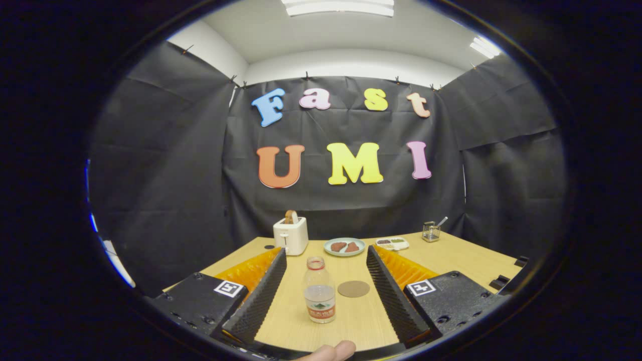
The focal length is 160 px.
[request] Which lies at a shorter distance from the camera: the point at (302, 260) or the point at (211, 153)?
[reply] the point at (302, 260)
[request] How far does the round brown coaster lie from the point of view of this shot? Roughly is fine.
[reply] ~39cm
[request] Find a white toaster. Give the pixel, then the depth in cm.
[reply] (291, 235), 65cm
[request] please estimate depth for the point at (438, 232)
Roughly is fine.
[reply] ~67cm
